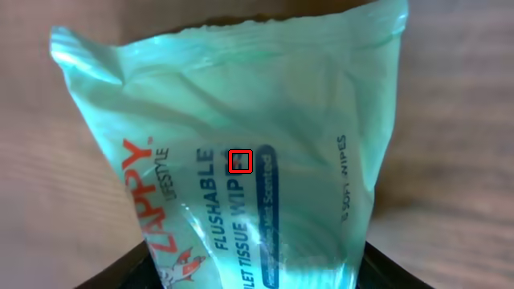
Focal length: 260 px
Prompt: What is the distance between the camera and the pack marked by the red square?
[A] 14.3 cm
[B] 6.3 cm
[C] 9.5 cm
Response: [B]

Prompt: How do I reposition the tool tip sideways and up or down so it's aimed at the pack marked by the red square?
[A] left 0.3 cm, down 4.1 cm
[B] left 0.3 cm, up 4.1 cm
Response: [B]

